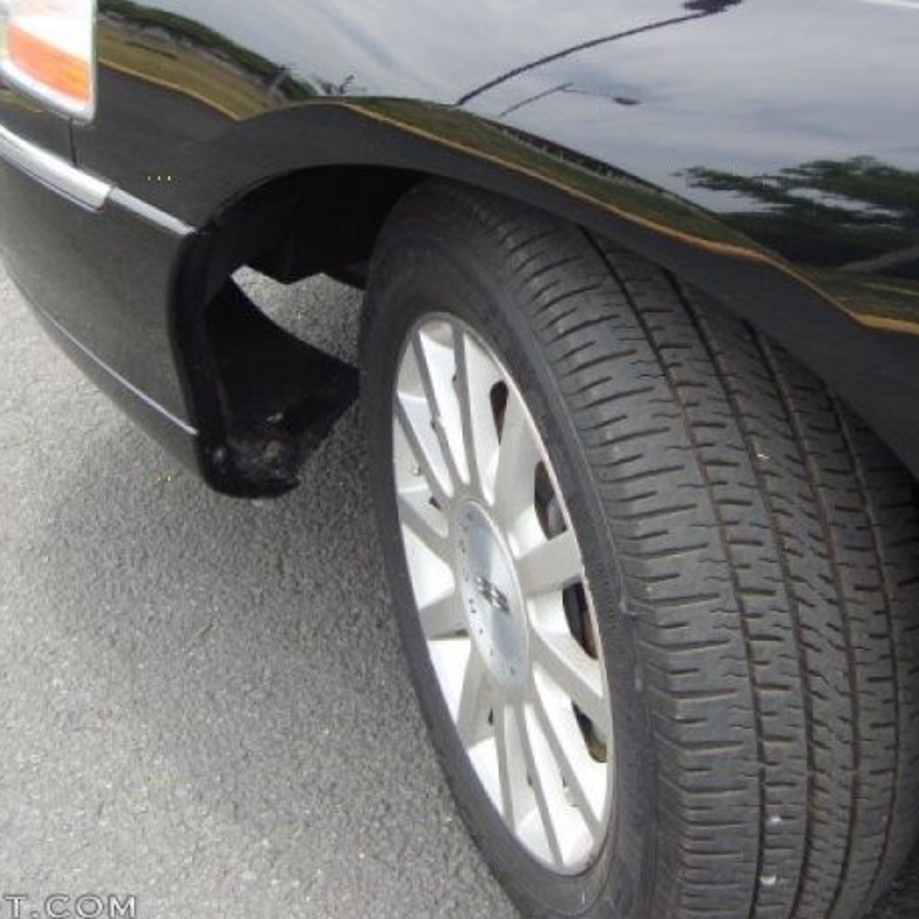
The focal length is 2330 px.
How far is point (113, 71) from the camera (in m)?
1.98
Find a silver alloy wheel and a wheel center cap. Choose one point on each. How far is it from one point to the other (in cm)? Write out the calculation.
Silver alloy wheel: at (501, 591), depth ≈ 188.7 cm
Wheel center cap: at (491, 595), depth ≈ 191.1 cm
Difference in the image plane ≈ 1.0 cm
Depth difference = 191.1 - 188.7 = 2.4 cm
Straight-line distance = √(difference in the image plane² + depth difference²) = √(1.0² + 2.4²) = 2.6 cm
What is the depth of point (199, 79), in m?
1.88
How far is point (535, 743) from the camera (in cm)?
189.1
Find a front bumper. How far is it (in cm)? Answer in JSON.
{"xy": [77, 251], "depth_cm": 210.8}
